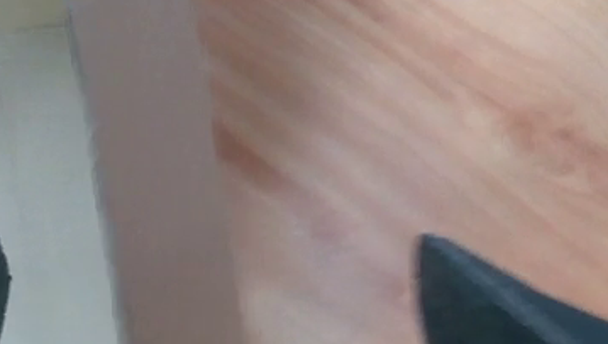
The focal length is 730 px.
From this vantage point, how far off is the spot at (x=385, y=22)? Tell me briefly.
It's 37.6 centimetres away.
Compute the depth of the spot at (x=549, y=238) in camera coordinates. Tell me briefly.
39.4 centimetres from the camera.
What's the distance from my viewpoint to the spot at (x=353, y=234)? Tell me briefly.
38.4 centimetres from the camera.
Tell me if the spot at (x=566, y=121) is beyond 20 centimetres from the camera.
Yes
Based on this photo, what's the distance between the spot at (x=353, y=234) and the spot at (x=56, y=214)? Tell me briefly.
They're about 15.5 centimetres apart.
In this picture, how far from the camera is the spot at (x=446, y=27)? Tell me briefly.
The depth is 38.0 centimetres.
